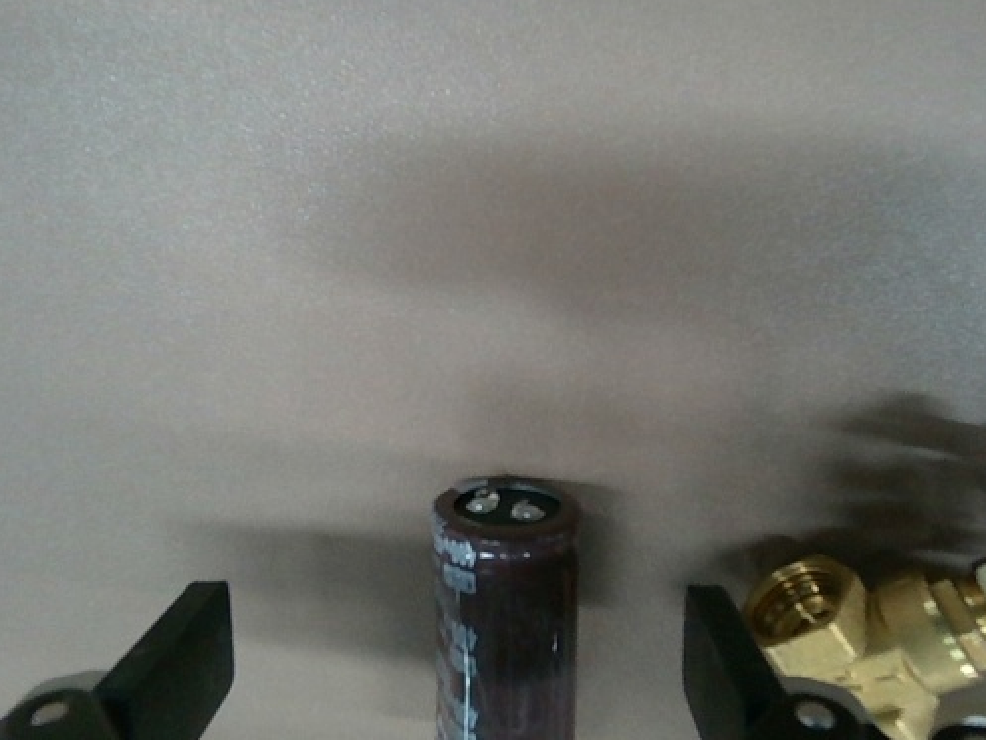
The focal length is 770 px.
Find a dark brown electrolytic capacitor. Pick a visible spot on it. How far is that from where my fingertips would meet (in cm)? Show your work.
Where the fingertips would meet: at (458, 626), depth ≈ 16.4 cm
Dark brown electrolytic capacitor: at (504, 645), depth ≈ 14.5 cm
Ahead = object depth − fingertip depth = 14.5 − 16.4 = -1.9 cm
Right of the fingertips ≈ 1.0 cm
Down from the fingertips ≈ -0.4 cm
Straight-line distance = √(ahead² + right² + down²) = √((-1.9)² + 1.0² + (-0.4)²) = 2.2 cm
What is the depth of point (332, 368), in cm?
16.4
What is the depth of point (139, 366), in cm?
16.5
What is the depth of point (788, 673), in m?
0.148
